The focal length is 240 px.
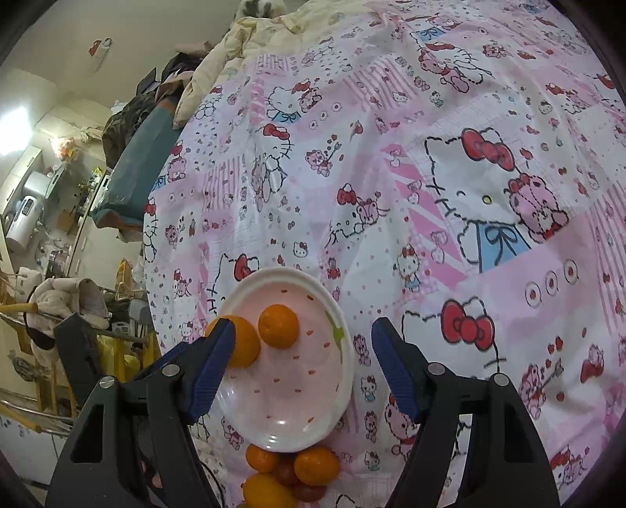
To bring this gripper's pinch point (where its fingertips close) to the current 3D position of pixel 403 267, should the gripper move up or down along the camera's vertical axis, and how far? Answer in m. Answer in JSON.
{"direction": "up", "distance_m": 0.031}

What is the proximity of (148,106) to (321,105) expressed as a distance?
64.9cm

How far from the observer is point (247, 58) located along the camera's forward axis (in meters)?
0.486

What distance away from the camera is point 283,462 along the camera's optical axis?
0.186 m

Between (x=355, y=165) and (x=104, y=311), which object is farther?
(x=104, y=311)

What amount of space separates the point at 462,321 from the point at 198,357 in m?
0.167

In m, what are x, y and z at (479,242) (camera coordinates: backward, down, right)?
(-0.152, -0.014, 0.138)

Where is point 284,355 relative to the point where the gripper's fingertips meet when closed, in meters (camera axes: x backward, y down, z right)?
(-0.118, 0.067, -0.022)

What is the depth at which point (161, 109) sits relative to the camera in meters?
0.554

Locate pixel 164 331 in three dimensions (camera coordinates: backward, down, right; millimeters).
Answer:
(-403, 139, -272)

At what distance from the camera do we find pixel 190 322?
0.331m

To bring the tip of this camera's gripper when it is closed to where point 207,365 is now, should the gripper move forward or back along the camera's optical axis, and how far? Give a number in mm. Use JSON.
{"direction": "back", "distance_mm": 50}

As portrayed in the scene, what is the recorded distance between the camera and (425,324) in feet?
0.522

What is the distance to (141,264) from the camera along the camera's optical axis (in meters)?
1.660

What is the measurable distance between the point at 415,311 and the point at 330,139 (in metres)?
0.240

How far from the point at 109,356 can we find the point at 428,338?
1915 mm

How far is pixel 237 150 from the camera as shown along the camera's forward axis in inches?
15.65

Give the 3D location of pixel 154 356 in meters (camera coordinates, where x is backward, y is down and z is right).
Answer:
(-1.172, 0.579, -0.900)

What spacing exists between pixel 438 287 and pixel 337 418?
0.131 meters

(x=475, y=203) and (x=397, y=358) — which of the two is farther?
(x=475, y=203)

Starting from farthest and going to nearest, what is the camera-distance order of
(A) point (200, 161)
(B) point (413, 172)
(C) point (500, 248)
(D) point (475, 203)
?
(A) point (200, 161), (B) point (413, 172), (D) point (475, 203), (C) point (500, 248)

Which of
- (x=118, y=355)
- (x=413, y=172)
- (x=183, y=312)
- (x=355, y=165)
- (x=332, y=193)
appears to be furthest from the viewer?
(x=118, y=355)

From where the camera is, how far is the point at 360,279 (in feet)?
0.707

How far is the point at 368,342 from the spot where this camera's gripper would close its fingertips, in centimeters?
9.2

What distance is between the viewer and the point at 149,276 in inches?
16.14

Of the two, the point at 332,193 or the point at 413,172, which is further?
the point at 332,193

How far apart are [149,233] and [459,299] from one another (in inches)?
19.67
